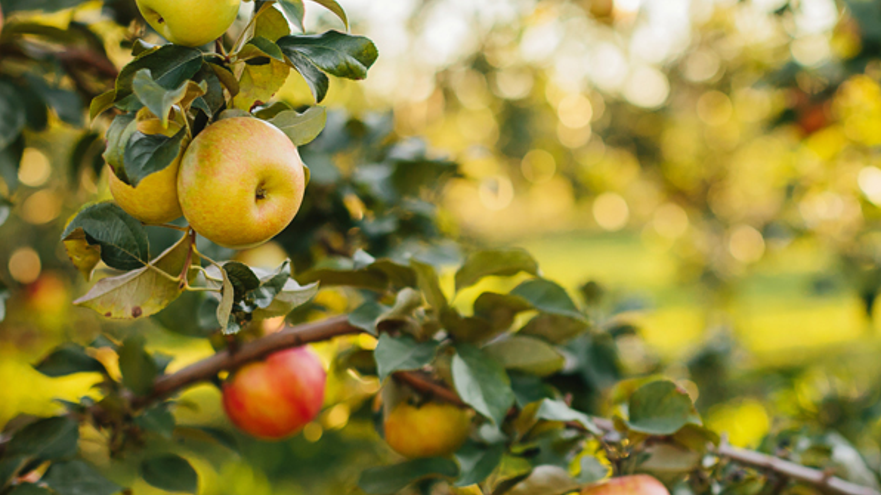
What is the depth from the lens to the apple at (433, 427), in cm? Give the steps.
Edge pixels: (384, 431), (470, 425)
Real size parallel to the image plane ≈ 9.7 cm
Size in the image = √((470 − 384)² + (431 − 425)²) = 86 px
Focal length ≈ 860 px
Depth = focal length × real size / size in the image = 860 × 9.7 / 86 = 97.0 cm
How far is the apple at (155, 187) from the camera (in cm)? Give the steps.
Edge pixels: (140, 111), (148, 224)
Real size parallel to the image plane ≈ 8.7 cm
Size in the image = √((148 − 140)² + (224 − 111)²) = 113 px
Depth = focal length × real size / size in the image = 860 × 8.7 / 113 = 66.2 cm
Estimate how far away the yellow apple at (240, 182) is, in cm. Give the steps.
Edge pixels: (240, 116), (240, 248)
Real size parallel to the image plane ≈ 9.7 cm
Size in the image = 248 − 116 = 132 px
Depth = focal length × real size / size in the image = 860 × 9.7 / 132 = 63.2 cm
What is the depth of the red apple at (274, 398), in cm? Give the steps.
Edge pixels: (222, 392), (325, 392)
Real size parallel to the image plane ≈ 12.2 cm
Size in the image = 325 − 222 = 103 px
Depth = focal length × real size / size in the image = 860 × 12.2 / 103 = 101.9 cm
